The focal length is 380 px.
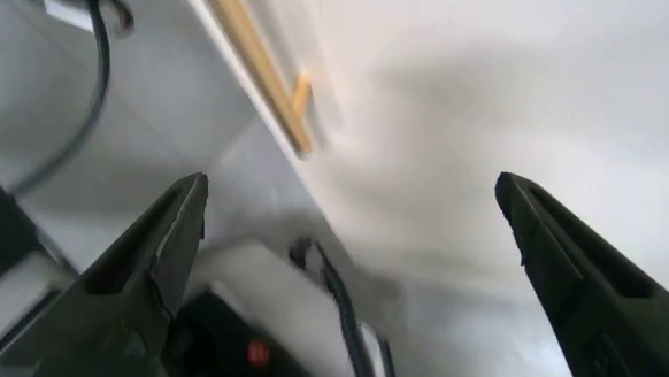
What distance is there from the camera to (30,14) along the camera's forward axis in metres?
0.488

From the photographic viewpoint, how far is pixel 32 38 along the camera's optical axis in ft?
1.648

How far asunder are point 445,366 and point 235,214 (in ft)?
1.739

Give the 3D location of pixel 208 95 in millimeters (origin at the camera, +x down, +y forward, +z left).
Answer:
(-190, 767, 259)

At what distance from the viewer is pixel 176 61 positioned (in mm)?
673

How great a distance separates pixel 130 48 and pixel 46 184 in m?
0.271

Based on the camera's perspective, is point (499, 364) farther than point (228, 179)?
No

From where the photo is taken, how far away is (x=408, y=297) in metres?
0.689

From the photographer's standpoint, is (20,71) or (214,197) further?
(214,197)

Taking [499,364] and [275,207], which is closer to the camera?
[499,364]

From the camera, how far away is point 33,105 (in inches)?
21.44

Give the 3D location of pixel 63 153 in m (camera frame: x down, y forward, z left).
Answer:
(-0.059, 0.612, 0.452)

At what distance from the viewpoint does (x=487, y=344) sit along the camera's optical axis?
0.624m

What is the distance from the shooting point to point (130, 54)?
60.5 cm

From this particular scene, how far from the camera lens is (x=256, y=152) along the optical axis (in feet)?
2.975

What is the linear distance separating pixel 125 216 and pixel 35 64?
34.3cm

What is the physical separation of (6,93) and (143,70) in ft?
0.633
